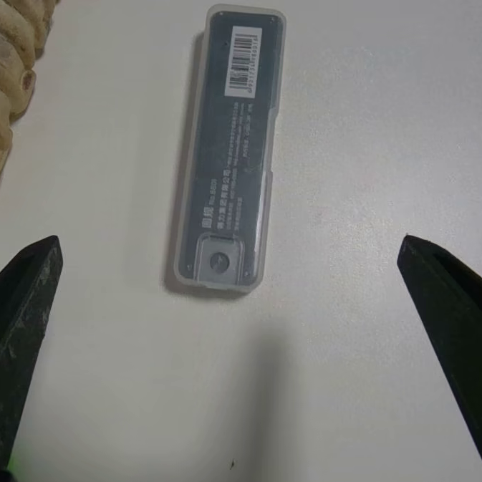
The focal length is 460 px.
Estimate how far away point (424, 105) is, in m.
0.207
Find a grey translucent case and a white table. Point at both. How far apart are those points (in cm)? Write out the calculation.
Grey translucent case: pixel (228, 150), depth ≈ 18.9 cm
White table: pixel (415, 143), depth ≈ 20.3 cm
Gap across the image ≈ 8.4 cm
Depth gap = 20.3 - 18.9 = 1.4 cm
Distance = sqrt(gap across the image^2 + depth gap^2) = sqrt(8.4^2 + 1.4^2) = 8.5 cm
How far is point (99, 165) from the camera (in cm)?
20.6
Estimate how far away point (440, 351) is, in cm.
10.3
